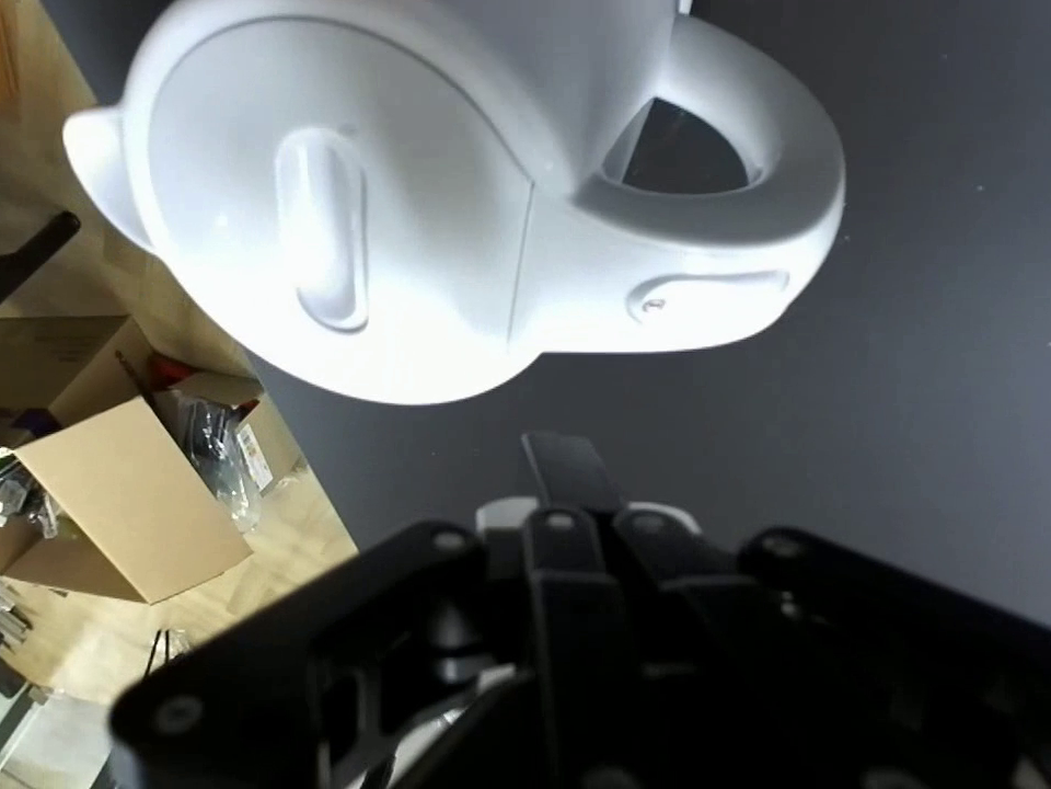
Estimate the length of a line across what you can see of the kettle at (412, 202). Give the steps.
True size ≈ 19.5 cm
Edges: (95, 202), (842, 202)
Size in the image = 842 - 95 = 747 px
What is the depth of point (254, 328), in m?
0.234
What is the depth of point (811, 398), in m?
0.411
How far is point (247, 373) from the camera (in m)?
1.855
